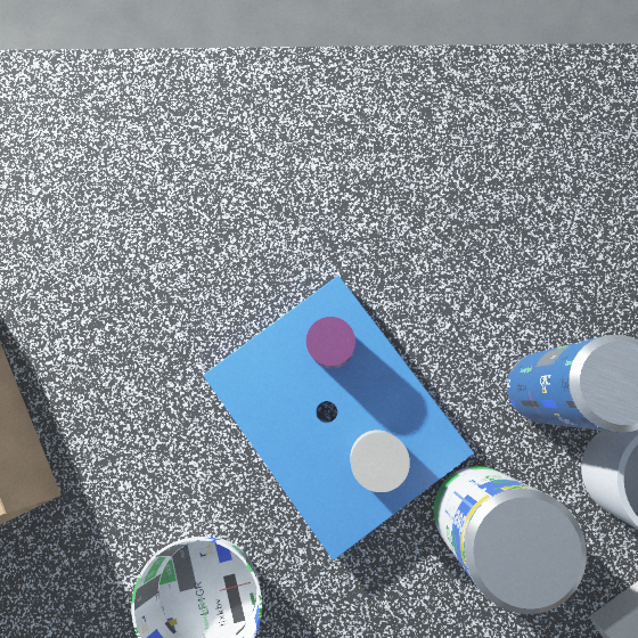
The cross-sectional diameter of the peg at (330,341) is 34mm.
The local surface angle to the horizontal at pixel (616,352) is 0°.
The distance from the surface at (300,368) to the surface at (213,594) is 179mm.
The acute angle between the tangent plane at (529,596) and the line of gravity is 90°.
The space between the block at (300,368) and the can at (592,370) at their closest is 47mm.
